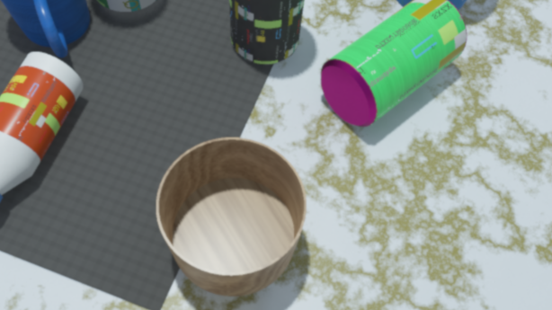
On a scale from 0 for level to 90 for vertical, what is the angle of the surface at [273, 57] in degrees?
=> 90
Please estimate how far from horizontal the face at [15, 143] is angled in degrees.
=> 40
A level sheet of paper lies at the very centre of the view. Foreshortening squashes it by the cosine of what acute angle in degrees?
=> 29
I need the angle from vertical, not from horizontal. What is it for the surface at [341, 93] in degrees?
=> 0
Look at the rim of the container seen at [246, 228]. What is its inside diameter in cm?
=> 10.1
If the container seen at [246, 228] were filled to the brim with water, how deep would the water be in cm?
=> 6.0
